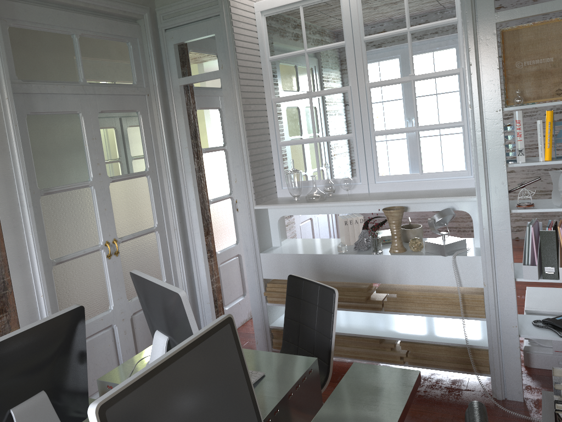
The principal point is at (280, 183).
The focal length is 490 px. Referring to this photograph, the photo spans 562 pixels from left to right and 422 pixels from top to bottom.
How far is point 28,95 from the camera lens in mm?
2723

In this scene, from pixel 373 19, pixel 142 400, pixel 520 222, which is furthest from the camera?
pixel 520 222

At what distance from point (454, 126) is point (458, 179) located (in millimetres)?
340

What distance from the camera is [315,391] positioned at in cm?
203

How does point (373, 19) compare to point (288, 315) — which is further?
point (373, 19)

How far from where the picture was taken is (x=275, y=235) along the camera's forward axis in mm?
3641

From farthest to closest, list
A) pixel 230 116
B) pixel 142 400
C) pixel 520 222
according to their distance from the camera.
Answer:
pixel 520 222
pixel 230 116
pixel 142 400

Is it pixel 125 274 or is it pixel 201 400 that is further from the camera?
pixel 125 274

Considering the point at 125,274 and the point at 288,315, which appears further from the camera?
the point at 125,274

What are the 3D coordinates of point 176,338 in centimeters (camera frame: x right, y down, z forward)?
(-37, 55, 171)

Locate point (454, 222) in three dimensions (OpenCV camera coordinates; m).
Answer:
(2.32, 0.51, 6.50)

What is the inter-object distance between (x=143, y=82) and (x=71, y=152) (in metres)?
0.82

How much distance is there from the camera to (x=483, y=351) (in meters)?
2.87

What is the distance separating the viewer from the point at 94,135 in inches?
122

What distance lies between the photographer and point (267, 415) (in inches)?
66.5

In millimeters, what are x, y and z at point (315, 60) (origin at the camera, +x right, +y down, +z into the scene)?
(248, -880, 3463)

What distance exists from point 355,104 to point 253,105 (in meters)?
0.74

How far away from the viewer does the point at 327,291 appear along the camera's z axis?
2385mm

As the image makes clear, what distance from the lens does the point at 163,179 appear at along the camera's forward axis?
3.63 m

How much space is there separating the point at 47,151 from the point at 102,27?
94 cm

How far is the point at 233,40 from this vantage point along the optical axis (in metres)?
3.34

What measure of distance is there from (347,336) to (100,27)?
8.63 feet

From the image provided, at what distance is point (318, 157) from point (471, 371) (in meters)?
1.70
